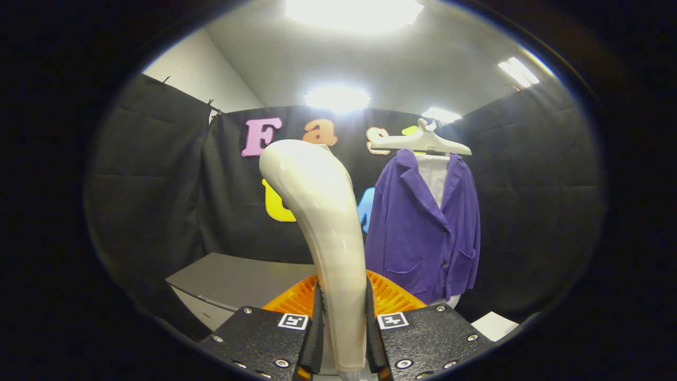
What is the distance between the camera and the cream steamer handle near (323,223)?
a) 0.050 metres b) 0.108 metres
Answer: b)
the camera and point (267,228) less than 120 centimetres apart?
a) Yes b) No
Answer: a)
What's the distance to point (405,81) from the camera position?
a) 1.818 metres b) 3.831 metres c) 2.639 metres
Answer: a)
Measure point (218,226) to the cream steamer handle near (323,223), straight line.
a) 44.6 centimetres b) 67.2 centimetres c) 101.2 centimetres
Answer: c)
